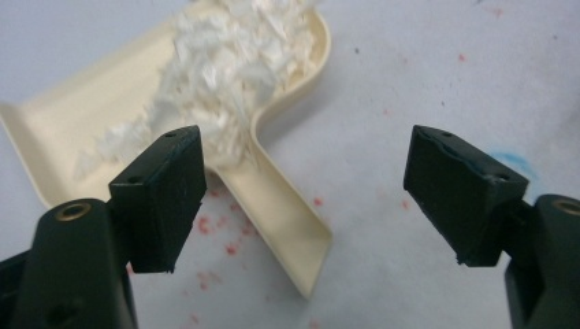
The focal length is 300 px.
### the depth at the point at (349, 125)? A rough figure will do. Spell it out.
one hundred sixty-nine millimetres

### How far does the camera sit from the dustpan handle @ (283, 222)? A rough figure will do. Spell it out.
one hundred fifty-four millimetres

### Find the depth of the point at (257, 87). A rough figure will do. Spell it out.
one hundred forty-nine millimetres

### how far away is the point at (58, 158) from the camera in this shot
A rough figure will do. Spell it out.
one hundred seventy millimetres

### So how far away from us is the point at (374, 28) in this picture? A rough figure will do. Spell it out.
one hundred eighty-nine millimetres

